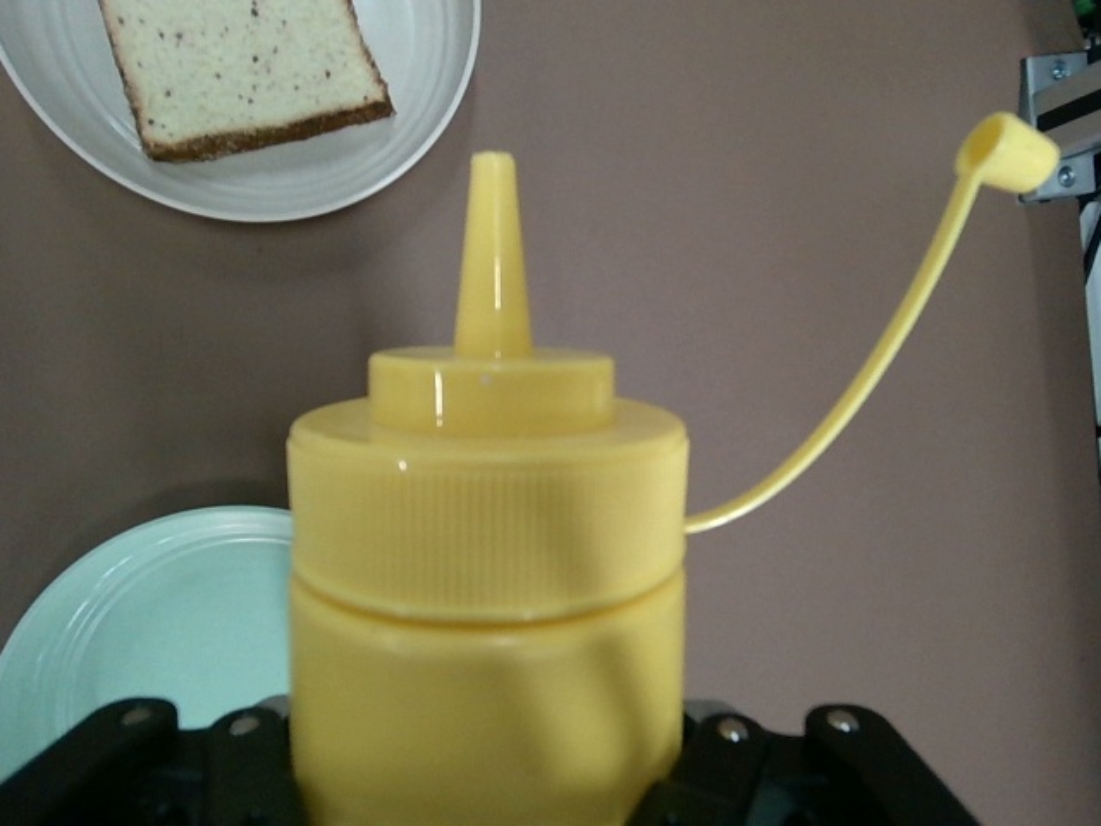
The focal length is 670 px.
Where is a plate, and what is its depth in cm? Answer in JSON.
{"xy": [55, 50], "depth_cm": 27.6}
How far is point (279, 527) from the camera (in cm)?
29.9
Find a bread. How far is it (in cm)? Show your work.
Pixel: (224, 76)
Endpoints: (123, 80), (382, 80)
Size in pixels = 382 − 123 = 259 px
True size ≈ 10.9 cm
Depth = focal length × true size / size in pixels = 670 × 10.9 / 259 = 28.2 cm
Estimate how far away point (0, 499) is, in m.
0.293
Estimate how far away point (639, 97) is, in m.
0.343
